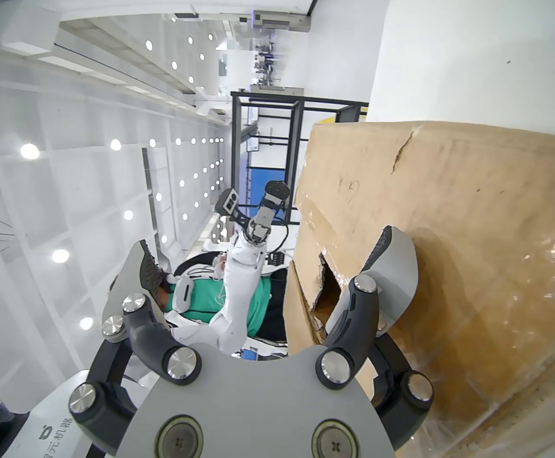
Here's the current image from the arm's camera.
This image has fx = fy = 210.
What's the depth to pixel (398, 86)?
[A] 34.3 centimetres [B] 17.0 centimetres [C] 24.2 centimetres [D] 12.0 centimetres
A
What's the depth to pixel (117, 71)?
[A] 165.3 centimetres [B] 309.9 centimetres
B
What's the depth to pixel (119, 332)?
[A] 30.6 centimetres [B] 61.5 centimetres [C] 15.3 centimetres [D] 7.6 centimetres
D
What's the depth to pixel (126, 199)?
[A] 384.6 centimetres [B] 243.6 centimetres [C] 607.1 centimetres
A
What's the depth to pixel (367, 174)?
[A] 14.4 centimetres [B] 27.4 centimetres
A
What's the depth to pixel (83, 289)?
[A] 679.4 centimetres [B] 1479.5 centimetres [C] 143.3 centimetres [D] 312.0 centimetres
D
